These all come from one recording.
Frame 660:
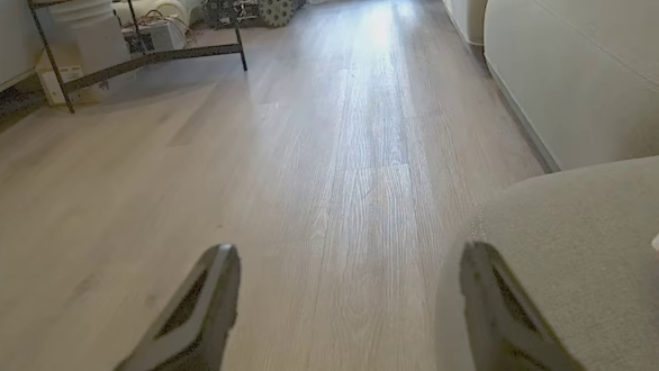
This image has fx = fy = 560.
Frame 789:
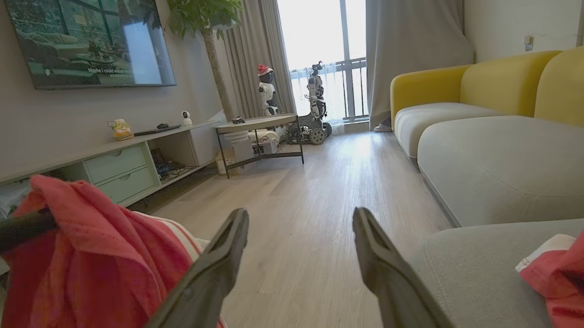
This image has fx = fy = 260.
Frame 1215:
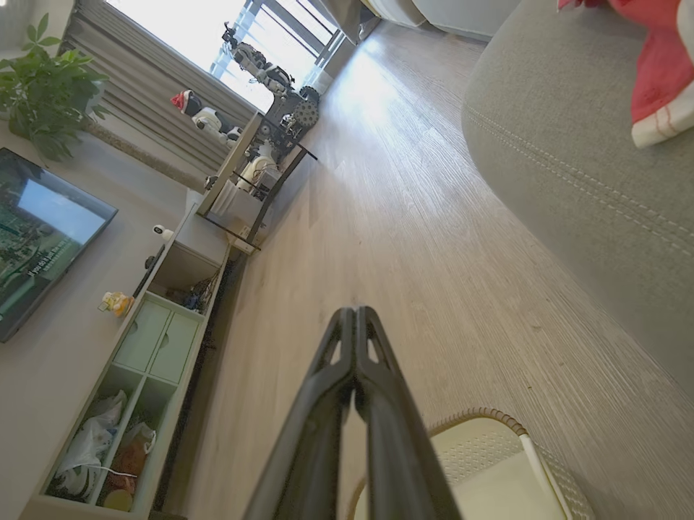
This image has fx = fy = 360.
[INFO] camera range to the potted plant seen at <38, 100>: 7.9 ft
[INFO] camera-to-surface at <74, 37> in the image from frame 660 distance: 7.2 ft
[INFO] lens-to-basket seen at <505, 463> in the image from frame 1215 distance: 1.4 ft
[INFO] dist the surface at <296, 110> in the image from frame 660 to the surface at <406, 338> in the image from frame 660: 3.6 ft
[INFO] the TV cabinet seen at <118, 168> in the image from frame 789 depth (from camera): 5.3 ft
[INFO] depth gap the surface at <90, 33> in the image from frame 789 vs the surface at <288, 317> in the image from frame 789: 3.4 ft
